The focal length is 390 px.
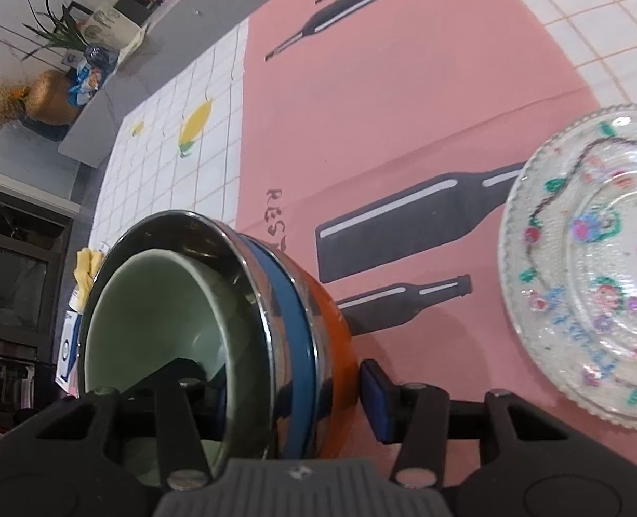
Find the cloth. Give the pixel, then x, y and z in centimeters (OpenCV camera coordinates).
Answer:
(413,123), at (6.5, -9.2, 24.7)

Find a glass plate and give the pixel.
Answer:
[621,268]

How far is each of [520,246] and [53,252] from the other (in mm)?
2559

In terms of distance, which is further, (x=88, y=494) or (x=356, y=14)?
(x=356, y=14)

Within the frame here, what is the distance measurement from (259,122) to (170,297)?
0.258 metres

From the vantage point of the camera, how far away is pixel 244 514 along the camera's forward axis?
0.151ft

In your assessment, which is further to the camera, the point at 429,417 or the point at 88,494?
the point at 429,417

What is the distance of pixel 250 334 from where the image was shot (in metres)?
0.109

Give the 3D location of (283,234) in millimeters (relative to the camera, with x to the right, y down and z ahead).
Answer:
(-26, -18, 292)

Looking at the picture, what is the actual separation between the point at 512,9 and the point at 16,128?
257.5cm

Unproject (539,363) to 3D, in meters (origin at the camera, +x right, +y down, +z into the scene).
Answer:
(0.095, 0.044, 0.144)

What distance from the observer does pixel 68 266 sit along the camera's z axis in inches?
77.03

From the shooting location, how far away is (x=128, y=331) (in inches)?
5.84

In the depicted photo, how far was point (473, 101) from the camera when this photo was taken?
0.222 metres

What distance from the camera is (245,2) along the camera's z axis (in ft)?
4.116

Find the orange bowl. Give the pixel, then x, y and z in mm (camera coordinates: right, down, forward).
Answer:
[338, 346], at (6, 28, 122)

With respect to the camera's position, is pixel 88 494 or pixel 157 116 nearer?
pixel 88 494

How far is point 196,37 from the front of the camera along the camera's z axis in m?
1.386

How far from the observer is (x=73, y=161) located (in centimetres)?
211.2

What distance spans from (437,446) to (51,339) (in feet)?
7.842
